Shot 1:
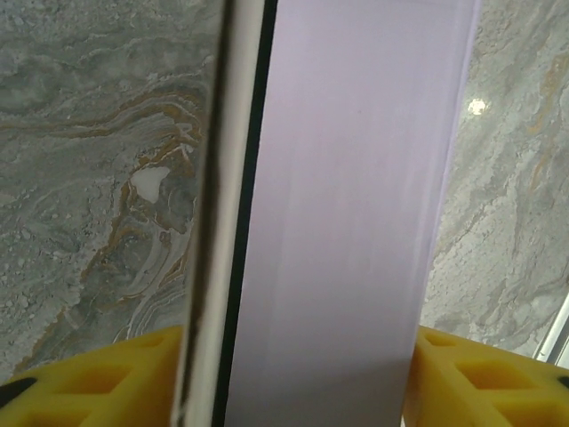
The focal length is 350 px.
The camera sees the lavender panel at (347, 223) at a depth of 0.067 m.
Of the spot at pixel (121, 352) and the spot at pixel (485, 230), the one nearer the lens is the spot at pixel (121, 352).
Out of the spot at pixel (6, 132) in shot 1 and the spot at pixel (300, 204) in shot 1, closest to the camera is the spot at pixel (300, 204) in shot 1.
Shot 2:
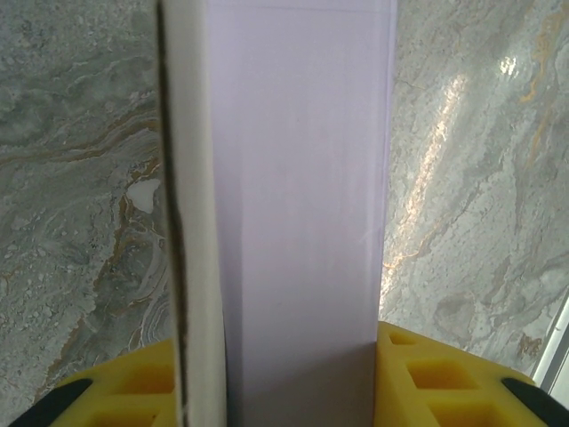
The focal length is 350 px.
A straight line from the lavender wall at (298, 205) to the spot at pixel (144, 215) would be 0.170 m long.
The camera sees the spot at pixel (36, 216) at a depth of 0.208 m.
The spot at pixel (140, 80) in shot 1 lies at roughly 0.189 m from the camera.
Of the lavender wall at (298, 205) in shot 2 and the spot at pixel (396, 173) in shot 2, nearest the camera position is the lavender wall at (298, 205) in shot 2.
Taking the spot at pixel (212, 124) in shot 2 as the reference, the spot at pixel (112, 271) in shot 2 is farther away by 0.152 m.
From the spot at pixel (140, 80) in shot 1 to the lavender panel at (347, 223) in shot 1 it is 0.171 m.
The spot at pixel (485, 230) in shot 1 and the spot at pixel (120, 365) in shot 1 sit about 0.234 m from each other.
